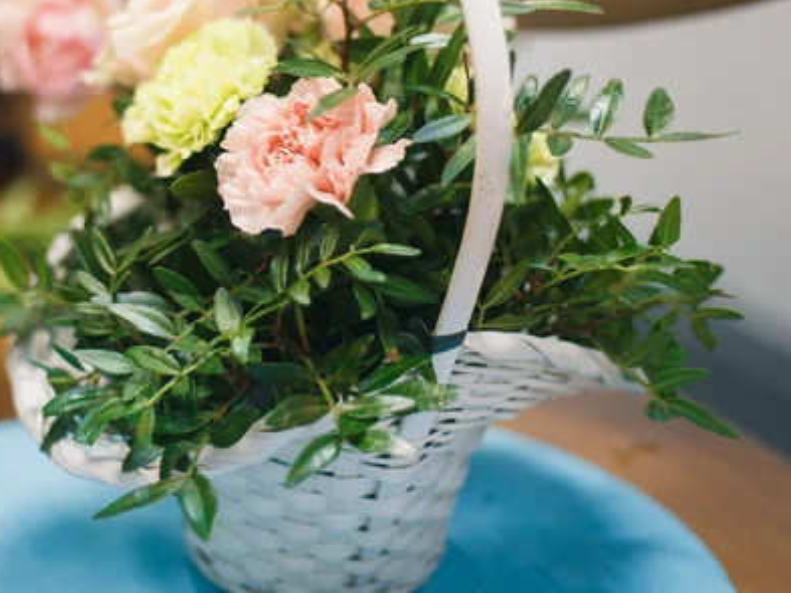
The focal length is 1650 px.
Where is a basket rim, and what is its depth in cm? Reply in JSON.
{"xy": [260, 437], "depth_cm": 62.6}
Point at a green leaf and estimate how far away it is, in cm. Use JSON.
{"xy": [141, 497], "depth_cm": 62.2}
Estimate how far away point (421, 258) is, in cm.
65.7
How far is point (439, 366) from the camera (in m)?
0.620
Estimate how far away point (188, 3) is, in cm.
68.6
